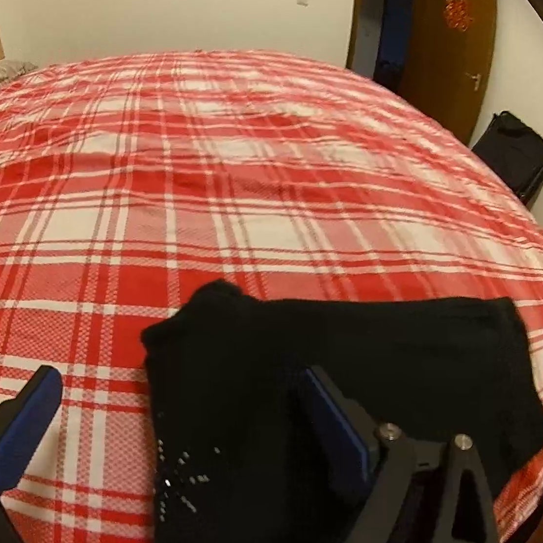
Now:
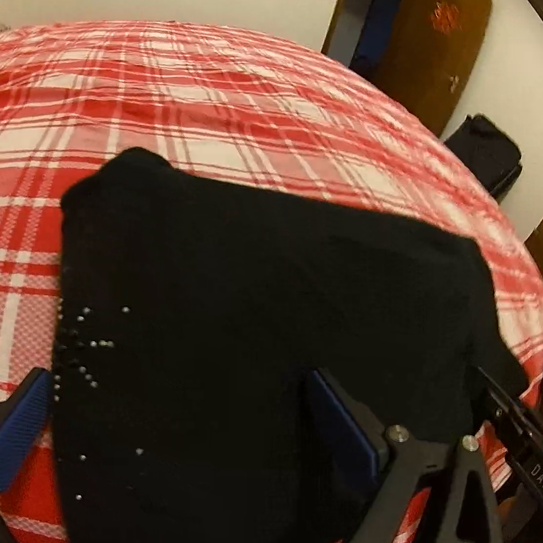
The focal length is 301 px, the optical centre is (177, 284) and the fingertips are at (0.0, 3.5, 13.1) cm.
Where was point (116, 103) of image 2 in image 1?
[165, 173]
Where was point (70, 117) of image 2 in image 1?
[122, 195]
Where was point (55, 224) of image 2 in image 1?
[129, 337]
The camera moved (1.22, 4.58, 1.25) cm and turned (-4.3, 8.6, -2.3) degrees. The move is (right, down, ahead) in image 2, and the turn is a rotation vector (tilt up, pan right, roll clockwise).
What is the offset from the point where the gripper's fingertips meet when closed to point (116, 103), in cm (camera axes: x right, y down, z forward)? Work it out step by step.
Match in image 1: (165, 173)
Lens distortion: too large to triangulate
Estimated depth ~ 24.4 cm
Right of the camera ~ -5.8 cm
Down from the camera ~ -17.3 cm
From the fingertips = (right, down, depth) - fingertips = (-5.8, -17.3, 24.4) - (0.0, 3.5, 13.1) = (-5.8, -20.8, 11.3) cm
If I closed now, would that point be between the fingertips? no
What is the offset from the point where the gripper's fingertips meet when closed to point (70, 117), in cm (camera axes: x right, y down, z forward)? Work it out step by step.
Match in image 1: (122, 195)
Lens distortion: too large to triangulate
Estimated depth ~ 21.7 cm
Right of the camera ~ -9.2 cm
Down from the camera ~ -14.3 cm
From the fingertips = (right, down, depth) - fingertips = (-9.2, -14.3, 21.7) - (0.0, 3.5, 13.1) = (-9.2, -17.8, 8.6) cm
If I closed now, would that point be between the fingertips? no
